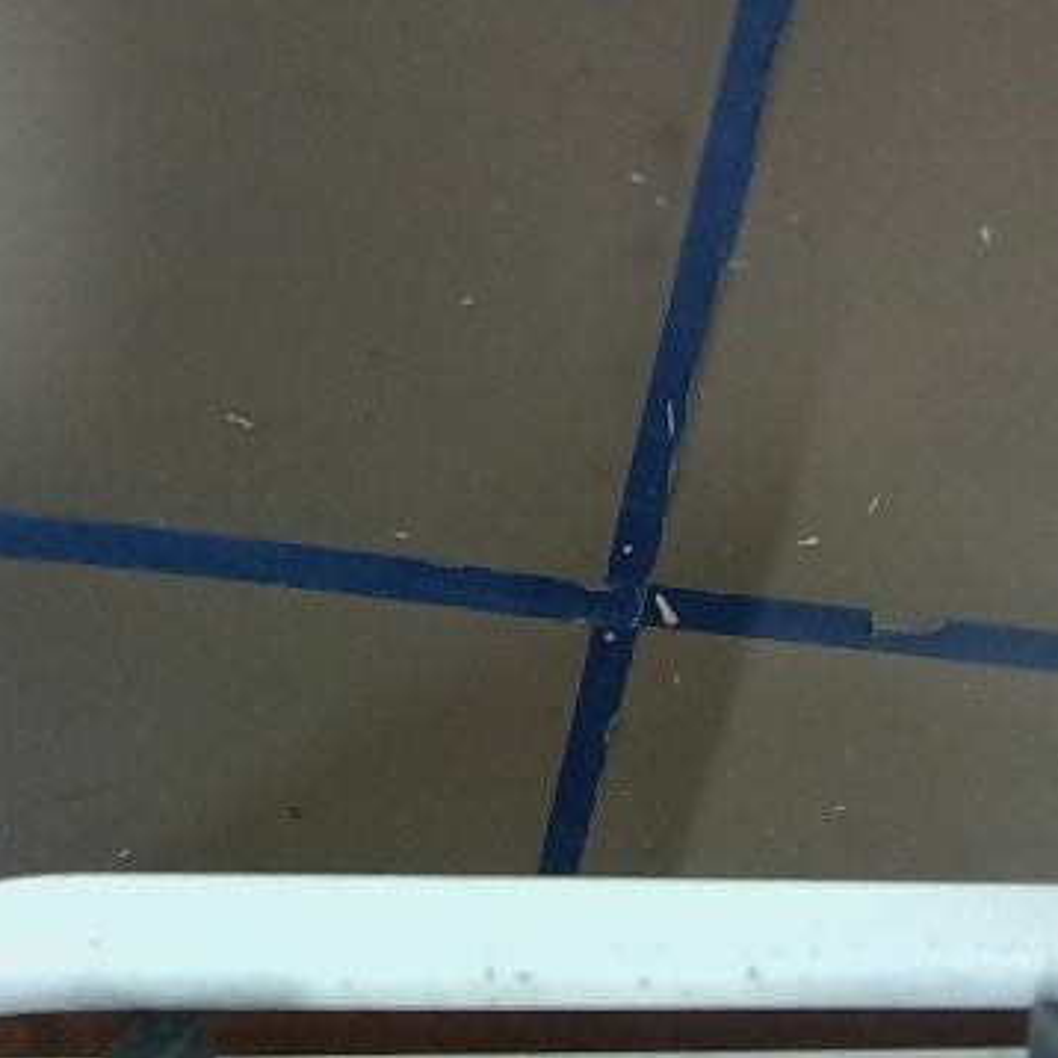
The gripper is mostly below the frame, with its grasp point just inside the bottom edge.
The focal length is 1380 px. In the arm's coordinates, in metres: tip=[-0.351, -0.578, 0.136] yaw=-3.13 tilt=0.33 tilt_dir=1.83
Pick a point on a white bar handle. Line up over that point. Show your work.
White bar handle: pixel (613, 947)
Spot straight below the gripper: (525, 538)
Gap right in the image ≈ -0.002 m
Gap up in the image ≈ 0.018 m (measured parallel to the ground, though from here the point appears below the landing spot)
Image right, in the arm's axes = (cos(yaw), sin(yaw)) = (cos(-3.13), sin(-3.13)) = (-1.000, -0.012)
Image up, in the arm's axes = (-sin(yaw), cos(yaw)) = (0.012, -1.000)
Move = gap right × image right + gap up × image up = -0.002 × (-1.000, -0.012) + 0.018 × (0.012, -1.000) = (0.002, -0.018) m
Goal = tip + move = (-0.351, -0.578) + (0.002, -0.018) = (-0.349, -0.596) m
Length of the move = √(0.002² + (-0.018)²) = 0.018 m
Lined up before moving (within 0.02 m)? 0.018 < 0.02, so yes
